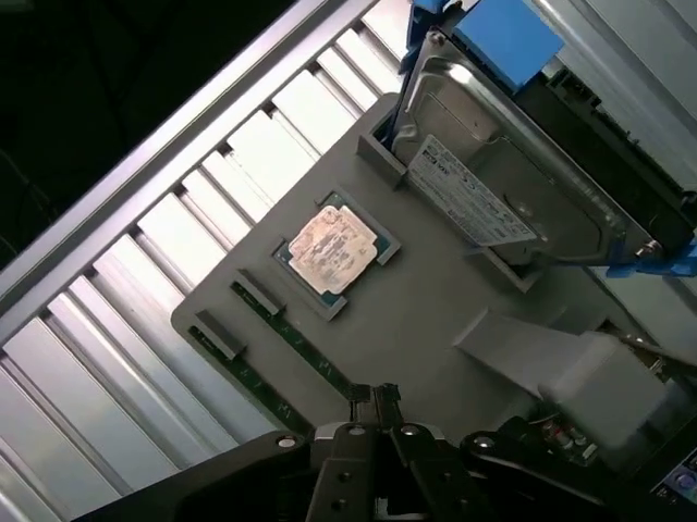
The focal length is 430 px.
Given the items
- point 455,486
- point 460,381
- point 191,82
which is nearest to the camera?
point 455,486

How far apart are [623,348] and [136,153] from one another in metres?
0.282

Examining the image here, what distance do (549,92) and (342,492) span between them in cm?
11.9

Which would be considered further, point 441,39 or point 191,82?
point 191,82

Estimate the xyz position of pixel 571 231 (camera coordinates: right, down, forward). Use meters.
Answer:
(0.078, -0.012, 0.149)

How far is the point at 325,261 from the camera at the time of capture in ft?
0.843

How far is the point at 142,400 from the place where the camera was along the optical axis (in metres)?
0.276

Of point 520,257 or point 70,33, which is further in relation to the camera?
point 70,33

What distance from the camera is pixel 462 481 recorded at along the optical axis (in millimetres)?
83

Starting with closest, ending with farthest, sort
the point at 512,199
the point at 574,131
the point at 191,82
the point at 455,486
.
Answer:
the point at 455,486 → the point at 574,131 → the point at 512,199 → the point at 191,82

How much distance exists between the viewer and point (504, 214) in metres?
0.181

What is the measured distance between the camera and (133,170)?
27.6 cm

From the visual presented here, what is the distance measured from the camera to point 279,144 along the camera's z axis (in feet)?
0.913

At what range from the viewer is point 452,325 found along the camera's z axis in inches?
10.62

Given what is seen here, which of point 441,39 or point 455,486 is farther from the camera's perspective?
point 441,39

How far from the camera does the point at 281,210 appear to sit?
272 mm

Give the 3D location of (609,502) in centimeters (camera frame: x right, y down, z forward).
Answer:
(4.8, 4.4, 7.8)

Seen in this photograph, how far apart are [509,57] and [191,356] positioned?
24.5 cm

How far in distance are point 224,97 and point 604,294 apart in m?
0.277

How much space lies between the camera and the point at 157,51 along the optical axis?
1054mm

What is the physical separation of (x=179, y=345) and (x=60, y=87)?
43.93 inches

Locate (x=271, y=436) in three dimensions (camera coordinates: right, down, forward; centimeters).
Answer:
(-1.8, 4.1, 10.3)

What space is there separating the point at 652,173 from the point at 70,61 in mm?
1316
